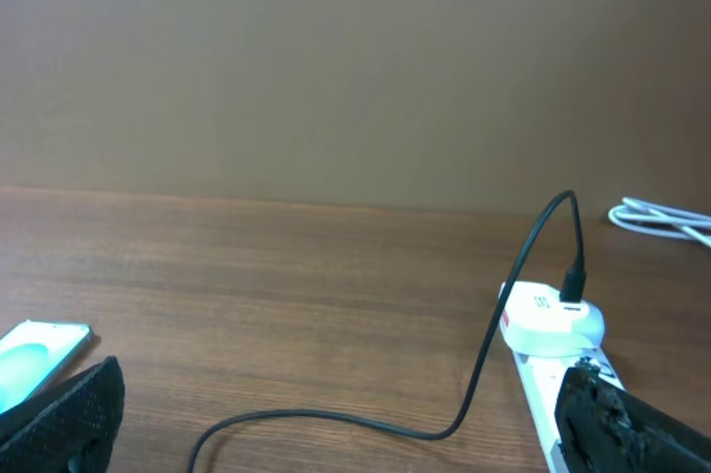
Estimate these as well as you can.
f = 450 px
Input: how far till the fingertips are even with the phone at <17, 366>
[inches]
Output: 7.4 in in the pointing direction.
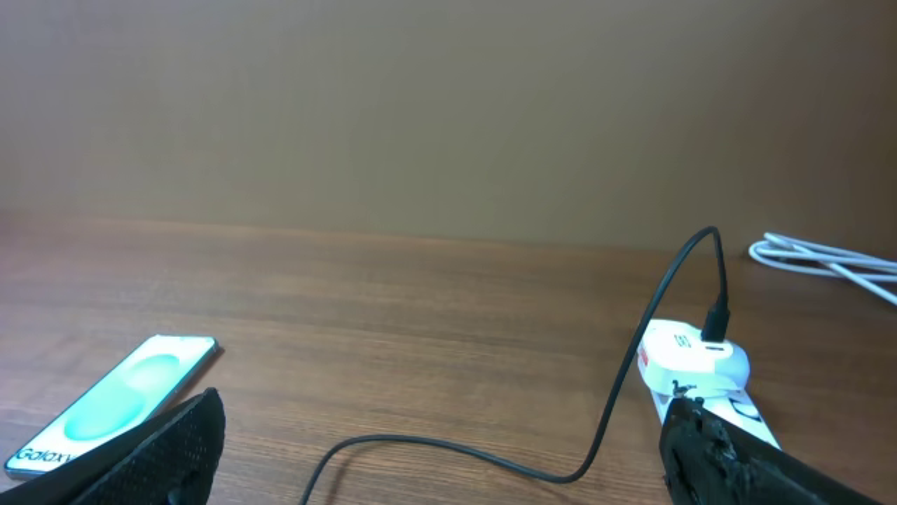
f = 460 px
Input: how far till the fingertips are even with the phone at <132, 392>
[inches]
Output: 7.9 in in the pointing direction.
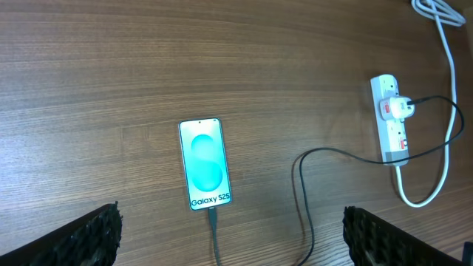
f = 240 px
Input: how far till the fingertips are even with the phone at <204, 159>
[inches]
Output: 10.5 in in the pointing direction.
